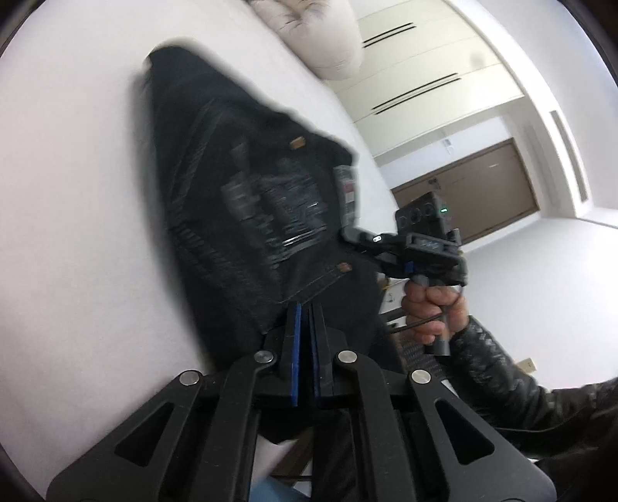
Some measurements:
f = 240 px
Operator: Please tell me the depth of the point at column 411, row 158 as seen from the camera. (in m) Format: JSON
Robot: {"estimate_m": 2.475}
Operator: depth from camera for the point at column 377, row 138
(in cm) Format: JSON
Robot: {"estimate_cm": 234.5}
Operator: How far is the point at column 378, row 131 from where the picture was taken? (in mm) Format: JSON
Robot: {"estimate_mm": 2308}
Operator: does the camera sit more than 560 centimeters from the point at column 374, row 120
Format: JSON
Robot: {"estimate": false}
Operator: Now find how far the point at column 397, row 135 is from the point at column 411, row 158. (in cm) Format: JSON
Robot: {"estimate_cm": 38.4}
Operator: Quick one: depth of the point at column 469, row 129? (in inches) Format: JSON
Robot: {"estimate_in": 79.9}
